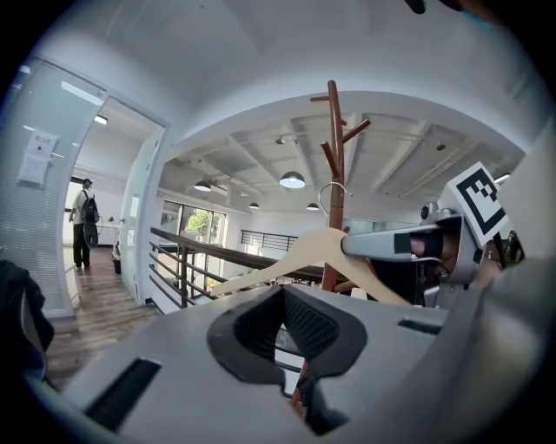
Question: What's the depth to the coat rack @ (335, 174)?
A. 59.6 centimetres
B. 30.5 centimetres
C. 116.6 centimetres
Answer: B

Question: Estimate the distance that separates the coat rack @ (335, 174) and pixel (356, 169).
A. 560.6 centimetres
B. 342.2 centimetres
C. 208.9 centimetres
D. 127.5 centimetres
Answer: A

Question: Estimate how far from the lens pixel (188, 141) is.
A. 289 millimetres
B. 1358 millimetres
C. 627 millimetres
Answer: B

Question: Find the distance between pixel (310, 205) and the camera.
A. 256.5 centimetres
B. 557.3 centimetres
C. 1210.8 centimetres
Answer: B

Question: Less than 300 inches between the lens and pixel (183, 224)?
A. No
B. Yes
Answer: B

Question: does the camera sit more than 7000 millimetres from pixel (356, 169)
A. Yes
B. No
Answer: B

